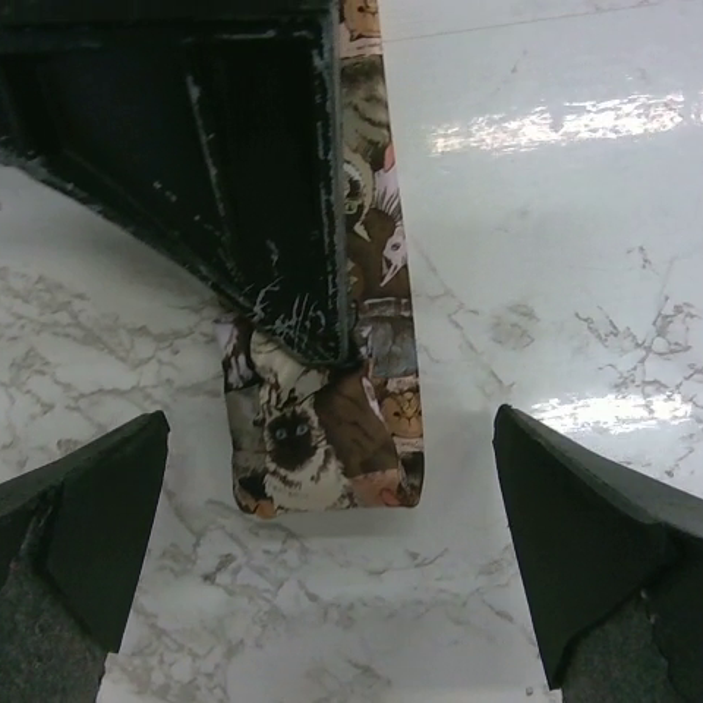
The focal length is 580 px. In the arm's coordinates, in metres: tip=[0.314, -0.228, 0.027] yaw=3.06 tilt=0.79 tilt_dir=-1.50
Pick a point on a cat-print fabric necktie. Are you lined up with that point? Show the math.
Cat-print fabric necktie: at (324, 438)
Going straight down, the gripper lands at: (328, 426)
Error right in the picture: about 0.002 m
Error up in the picture: about 0.000 m
Picture right, in the arm's axes = (cos(yaw), sin(yaw)) = (cos(3.06), sin(3.06)) = (-0.997, 0.082)
Picture up, in the arm's axes = (-sin(yaw), cos(yaw)) = (-0.082, -0.997)
Move = error right * picture right + error up * picture up = 0.002 * (-0.997, 0.082) + 0.000 * (-0.082, -0.997) = (-0.002, 0.000) m
New position = tip + move = (0.314, -0.228) + (-0.002, 0.000) = (0.312, -0.228) m
Distance to move = sqrt((-0.002)^2 + 0.000^2) = 0.002 m
Lined up (within 0.02 m)? 0.002 < 0.02, so yes
